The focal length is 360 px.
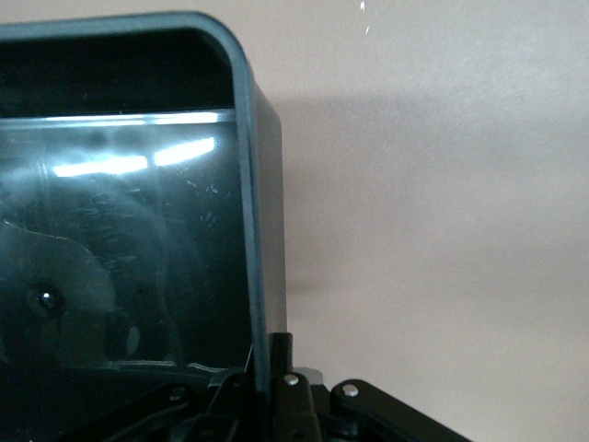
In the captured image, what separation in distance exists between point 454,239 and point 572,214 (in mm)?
79

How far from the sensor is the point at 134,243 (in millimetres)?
216

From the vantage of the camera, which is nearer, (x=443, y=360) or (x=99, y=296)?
(x=99, y=296)

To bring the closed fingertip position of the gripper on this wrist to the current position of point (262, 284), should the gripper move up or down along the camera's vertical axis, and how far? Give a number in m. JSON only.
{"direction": "up", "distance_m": 0.041}

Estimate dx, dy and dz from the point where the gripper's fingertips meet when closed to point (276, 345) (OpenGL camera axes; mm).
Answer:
(3, 10, 20)

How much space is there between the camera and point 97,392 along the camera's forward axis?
23.0 cm

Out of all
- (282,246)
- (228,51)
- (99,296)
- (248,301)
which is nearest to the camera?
(228,51)

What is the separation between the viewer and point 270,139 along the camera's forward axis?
128 mm

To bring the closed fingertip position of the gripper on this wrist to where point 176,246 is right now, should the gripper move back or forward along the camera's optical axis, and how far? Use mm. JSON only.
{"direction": "forward", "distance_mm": 51}

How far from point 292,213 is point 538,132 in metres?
0.169

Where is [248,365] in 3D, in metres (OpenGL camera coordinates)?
(-0.018, -0.054, -0.133)

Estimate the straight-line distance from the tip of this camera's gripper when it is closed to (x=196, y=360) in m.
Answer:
0.092

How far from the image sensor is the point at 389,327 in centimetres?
26.9

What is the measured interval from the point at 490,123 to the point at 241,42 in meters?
0.168

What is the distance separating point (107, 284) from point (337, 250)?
154 millimetres

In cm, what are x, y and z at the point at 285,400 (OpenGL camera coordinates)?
(-0.3, -5.3, -10.5)

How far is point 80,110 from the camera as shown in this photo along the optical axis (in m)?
0.187

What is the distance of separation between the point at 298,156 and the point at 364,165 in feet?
0.148

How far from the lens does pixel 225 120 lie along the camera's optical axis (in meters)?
0.196

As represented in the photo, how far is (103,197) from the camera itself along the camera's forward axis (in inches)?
8.22

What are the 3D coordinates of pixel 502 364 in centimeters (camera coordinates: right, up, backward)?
(15.6, -10.8, -26.9)

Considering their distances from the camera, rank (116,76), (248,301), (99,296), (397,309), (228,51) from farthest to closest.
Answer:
(397,309)
(99,296)
(248,301)
(116,76)
(228,51)

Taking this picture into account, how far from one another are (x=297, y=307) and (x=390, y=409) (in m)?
0.171

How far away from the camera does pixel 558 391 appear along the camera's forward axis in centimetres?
27.1

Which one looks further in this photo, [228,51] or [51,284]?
[51,284]

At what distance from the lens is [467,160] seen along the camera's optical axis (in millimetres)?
234

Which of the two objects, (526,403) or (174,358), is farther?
(526,403)
